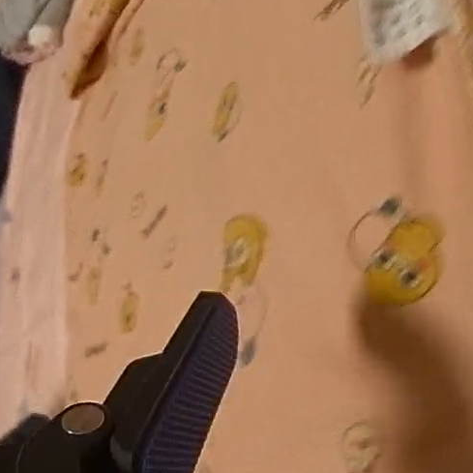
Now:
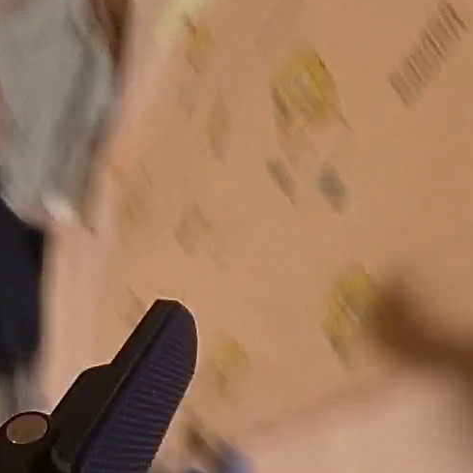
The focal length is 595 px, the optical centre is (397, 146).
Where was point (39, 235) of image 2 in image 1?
[20, 68]
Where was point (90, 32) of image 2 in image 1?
out of view
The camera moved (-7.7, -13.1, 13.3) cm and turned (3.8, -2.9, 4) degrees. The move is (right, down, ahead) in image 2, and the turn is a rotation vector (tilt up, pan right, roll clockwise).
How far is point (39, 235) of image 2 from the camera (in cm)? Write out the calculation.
Same point in image 1: (20, 68)
Lens distortion: too large to triangulate
Depth by eye ≈ 63.6 cm
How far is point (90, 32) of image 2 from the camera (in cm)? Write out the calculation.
Same point in image 1: out of view, so can't triangulate
Depth by eye ≈ 53.4 cm
